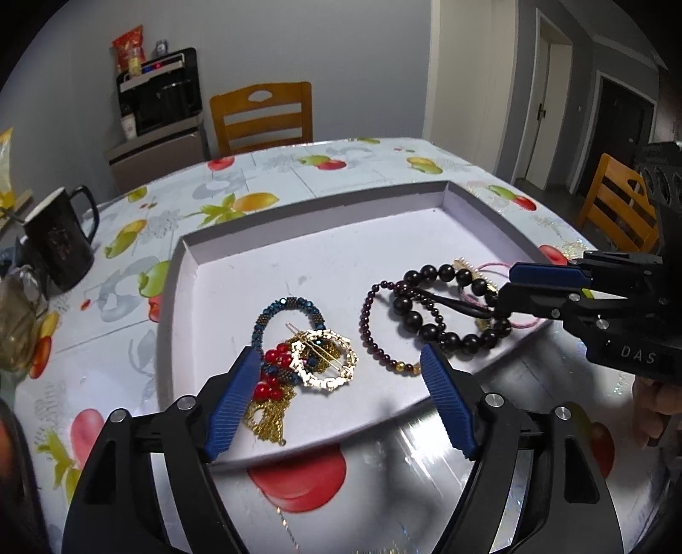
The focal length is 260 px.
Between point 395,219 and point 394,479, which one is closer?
point 394,479

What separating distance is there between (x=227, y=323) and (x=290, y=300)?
0.164 feet

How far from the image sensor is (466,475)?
0.104m

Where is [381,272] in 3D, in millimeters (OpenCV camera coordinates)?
(33, -7, 215)

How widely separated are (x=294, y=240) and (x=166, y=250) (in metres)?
0.151

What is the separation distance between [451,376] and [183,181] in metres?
0.486

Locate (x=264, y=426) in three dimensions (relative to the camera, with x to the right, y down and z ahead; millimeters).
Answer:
(-43, 80, 125)

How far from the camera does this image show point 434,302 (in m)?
0.193

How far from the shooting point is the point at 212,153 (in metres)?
1.041

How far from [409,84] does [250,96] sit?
3.065 ft

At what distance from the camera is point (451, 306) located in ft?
0.619

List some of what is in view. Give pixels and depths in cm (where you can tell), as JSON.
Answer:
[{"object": "gold wreath hair clip", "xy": [326, 360], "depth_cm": 15.5}, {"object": "blue bead bracelet", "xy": [270, 312]}]

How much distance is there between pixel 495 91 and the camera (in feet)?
4.741

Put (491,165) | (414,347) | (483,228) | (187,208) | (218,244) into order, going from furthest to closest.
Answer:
(491,165) → (187,208) → (483,228) → (218,244) → (414,347)

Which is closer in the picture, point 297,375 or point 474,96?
point 297,375

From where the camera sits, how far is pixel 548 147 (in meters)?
2.074

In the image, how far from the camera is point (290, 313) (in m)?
0.185

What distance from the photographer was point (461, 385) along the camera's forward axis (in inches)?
3.16
